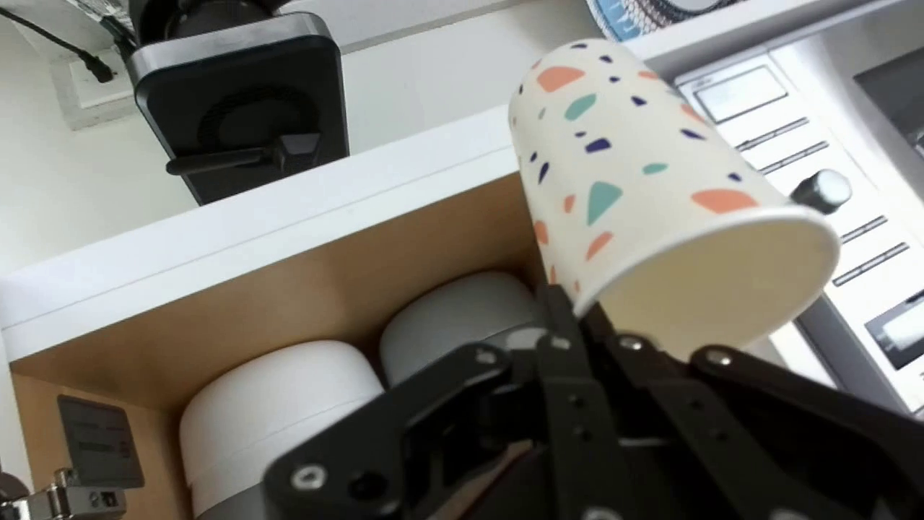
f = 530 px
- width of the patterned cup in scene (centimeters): 7.1
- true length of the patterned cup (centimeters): 12.7
